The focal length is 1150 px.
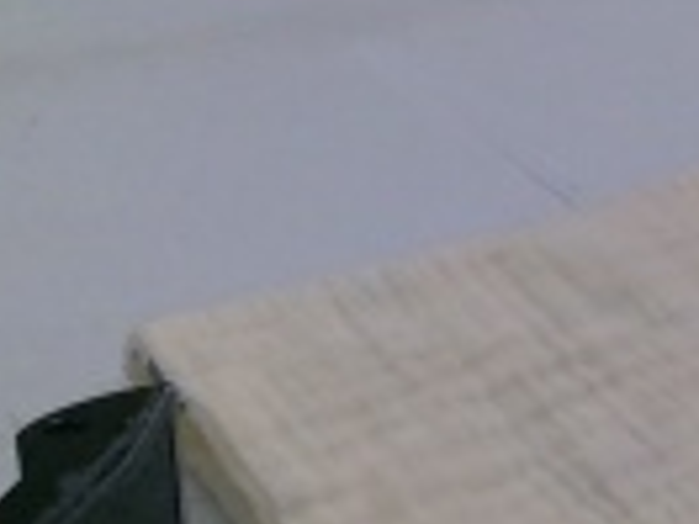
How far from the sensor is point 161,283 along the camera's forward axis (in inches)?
9.82

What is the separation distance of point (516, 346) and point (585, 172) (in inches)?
3.47

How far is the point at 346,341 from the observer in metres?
0.220

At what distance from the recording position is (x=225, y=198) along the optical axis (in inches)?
10.99

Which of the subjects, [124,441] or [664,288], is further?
[664,288]

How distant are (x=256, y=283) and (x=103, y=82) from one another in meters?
0.099

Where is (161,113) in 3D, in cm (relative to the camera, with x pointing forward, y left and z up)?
(31.1, 4.7, 3.7)

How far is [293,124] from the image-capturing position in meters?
0.311

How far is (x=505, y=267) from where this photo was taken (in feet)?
0.802

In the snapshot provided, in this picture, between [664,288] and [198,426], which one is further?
[664,288]

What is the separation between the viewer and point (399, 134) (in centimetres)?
31.0

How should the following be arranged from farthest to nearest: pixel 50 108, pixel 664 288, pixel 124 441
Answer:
pixel 50 108, pixel 664 288, pixel 124 441

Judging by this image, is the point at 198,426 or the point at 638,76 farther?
the point at 638,76

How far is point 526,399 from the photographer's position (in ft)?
0.720

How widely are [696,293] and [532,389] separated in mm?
54

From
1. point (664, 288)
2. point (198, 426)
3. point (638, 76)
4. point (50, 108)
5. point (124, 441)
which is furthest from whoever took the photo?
point (638, 76)

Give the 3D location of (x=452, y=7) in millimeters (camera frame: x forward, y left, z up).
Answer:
(384, -35, 82)

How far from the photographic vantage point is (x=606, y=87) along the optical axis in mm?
345

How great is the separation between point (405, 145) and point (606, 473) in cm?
12.5

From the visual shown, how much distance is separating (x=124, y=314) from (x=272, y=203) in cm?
5.3

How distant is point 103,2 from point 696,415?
0.741 feet

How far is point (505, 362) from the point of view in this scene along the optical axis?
225mm

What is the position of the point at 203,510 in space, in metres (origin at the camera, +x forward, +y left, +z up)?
(0.196, 0.025, -0.043)
